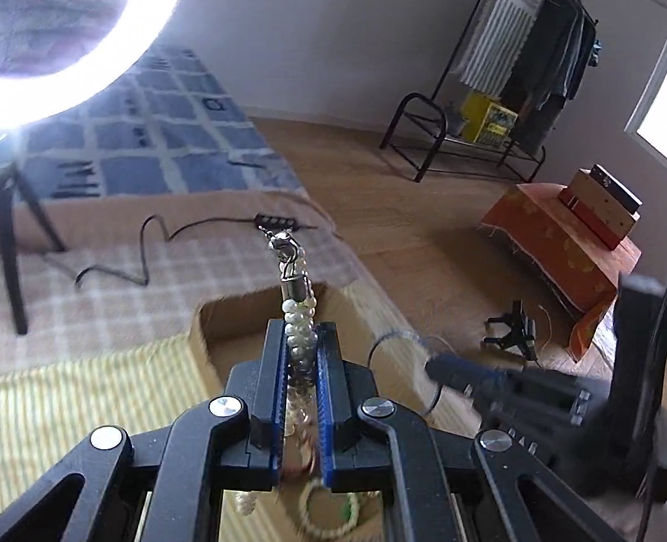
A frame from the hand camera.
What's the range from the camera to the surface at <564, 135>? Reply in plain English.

The camera is separated from the surface at <564, 135> by 2.50 metres.

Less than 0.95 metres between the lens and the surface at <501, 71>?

no

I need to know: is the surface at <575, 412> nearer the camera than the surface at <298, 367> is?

no

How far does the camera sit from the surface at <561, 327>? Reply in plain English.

From where the picture was taken, the surface at <561, 327> is about 1.42 metres away.

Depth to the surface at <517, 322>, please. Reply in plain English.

The surface at <517, 322> has a depth from the camera of 1.09 metres.

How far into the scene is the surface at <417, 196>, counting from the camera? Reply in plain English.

The z-distance from the camera to the surface at <417, 196> is 1.72 metres.

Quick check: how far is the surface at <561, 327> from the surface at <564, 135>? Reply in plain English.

The distance from the surface at <561, 327> to the surface at <564, 135> is 1.87 metres.

